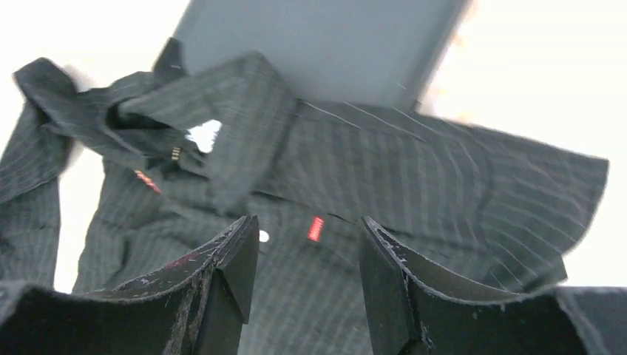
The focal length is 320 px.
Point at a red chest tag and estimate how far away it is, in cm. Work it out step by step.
Position in the image: (316, 229)
Endpoints: (312, 241), (318, 217)
Size in pixels = √((318 - 312)² + (241 - 217)²) = 25 px
Physical size ≈ 2.3 cm
Depth = focal length × physical size / size in pixels = 320 × 2.3 / 25 = 29.4 cm
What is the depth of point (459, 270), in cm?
25.0
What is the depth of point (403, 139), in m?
0.20
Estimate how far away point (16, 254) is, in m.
0.40
